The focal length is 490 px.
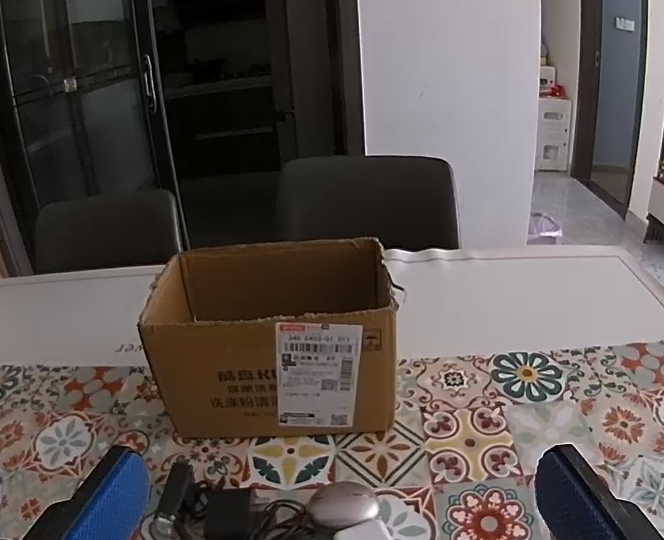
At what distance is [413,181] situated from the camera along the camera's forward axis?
0.985 metres

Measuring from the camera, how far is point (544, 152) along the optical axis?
11.743ft

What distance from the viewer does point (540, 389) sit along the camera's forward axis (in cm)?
52.0

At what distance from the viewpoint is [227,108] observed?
3415mm

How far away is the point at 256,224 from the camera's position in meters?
2.876

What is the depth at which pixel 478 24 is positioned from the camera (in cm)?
138.8

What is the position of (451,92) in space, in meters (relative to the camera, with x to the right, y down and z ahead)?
(0.387, -0.589, 1.504)

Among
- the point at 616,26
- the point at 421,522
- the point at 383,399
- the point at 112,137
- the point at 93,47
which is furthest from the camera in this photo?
the point at 616,26

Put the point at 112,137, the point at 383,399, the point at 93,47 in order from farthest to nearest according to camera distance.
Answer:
the point at 112,137
the point at 93,47
the point at 383,399

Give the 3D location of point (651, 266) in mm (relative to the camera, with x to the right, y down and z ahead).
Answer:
(1703, -51, 2212)

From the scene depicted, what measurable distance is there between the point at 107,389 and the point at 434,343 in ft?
1.411

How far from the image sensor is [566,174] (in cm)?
362.0

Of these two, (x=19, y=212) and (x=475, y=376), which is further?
(x=19, y=212)

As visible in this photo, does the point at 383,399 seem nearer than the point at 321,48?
Yes

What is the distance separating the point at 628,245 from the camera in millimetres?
2444

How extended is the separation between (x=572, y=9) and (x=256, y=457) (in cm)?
397.6

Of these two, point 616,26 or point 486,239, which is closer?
point 486,239

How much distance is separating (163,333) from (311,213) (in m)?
0.624

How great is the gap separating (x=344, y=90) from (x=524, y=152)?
65.7cm

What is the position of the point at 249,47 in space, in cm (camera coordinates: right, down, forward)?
(-59.7, -163.2, 327.5)

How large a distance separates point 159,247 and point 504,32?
1255 mm

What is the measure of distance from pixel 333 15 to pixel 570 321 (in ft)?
4.245

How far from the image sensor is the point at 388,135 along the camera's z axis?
157.6 centimetres
